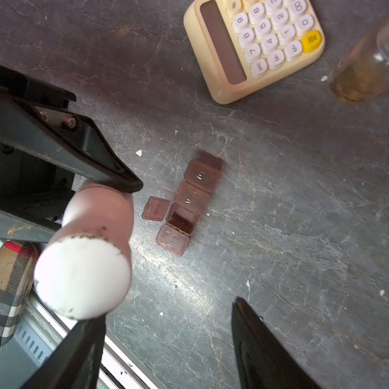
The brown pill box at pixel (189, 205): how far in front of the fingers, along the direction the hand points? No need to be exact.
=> About 17cm.
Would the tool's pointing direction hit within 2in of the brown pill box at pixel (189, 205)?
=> Nope.
